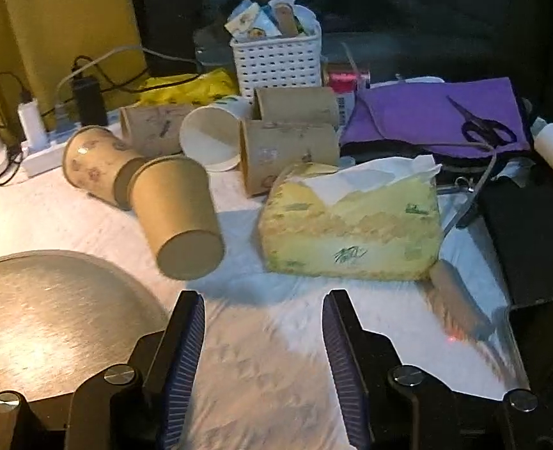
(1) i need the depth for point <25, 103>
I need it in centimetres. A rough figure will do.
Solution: Roughly 43 centimetres
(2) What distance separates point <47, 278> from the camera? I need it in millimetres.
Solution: Roughly 293 millimetres
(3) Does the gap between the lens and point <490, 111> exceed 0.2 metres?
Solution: Yes
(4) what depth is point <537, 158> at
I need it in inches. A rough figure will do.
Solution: Roughly 12 inches
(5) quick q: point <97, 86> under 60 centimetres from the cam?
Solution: Yes
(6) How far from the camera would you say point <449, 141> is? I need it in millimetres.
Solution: Roughly 357 millimetres
